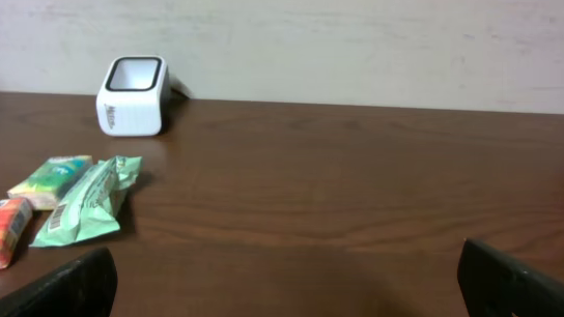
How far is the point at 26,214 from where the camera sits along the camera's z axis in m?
0.32

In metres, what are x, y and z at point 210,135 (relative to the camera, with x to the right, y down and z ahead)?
(-0.106, -0.035, 0.501)

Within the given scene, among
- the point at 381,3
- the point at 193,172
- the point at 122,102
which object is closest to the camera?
the point at 193,172

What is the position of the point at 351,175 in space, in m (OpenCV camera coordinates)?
(0.088, 0.021, 0.422)

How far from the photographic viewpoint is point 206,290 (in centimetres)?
27.7

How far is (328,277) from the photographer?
0.955 feet

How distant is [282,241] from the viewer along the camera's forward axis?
32.5 cm

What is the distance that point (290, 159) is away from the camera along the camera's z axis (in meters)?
0.45

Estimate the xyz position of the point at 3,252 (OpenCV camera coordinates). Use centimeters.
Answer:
(-23.4, 7.9, 28.1)

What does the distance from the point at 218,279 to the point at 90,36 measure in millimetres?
500

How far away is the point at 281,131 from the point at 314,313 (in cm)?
30.5

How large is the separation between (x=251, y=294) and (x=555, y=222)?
328 mm

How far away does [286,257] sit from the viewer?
309 millimetres

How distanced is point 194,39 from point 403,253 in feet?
1.52

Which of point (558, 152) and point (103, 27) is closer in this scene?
point (558, 152)

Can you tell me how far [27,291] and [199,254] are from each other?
24.9cm

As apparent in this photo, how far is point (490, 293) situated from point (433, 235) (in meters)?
0.28

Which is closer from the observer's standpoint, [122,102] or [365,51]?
[122,102]

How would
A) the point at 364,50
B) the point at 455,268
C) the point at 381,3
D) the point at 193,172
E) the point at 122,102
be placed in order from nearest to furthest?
1. the point at 455,268
2. the point at 193,172
3. the point at 122,102
4. the point at 381,3
5. the point at 364,50

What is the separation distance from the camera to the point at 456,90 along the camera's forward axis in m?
0.59

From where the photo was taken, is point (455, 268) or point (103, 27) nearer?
point (455, 268)

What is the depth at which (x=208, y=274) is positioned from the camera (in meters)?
0.29

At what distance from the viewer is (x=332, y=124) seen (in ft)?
1.77
